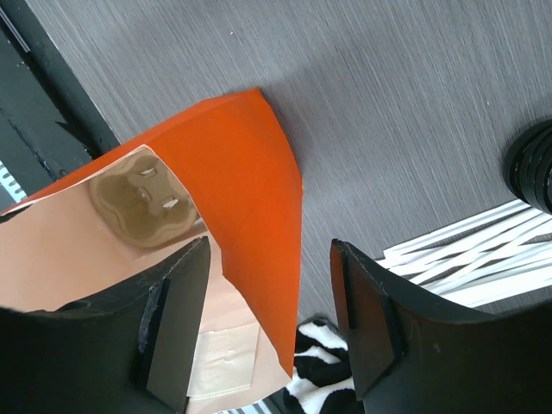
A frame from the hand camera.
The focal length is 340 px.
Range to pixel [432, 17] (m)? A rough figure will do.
It's 0.31 m away.

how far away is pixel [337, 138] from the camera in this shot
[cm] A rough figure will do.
I'd estimate 36 cm.

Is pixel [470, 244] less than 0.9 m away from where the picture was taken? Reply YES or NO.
YES

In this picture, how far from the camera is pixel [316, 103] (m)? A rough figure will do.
Roughly 0.35 m.

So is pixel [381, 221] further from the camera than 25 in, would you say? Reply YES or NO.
NO

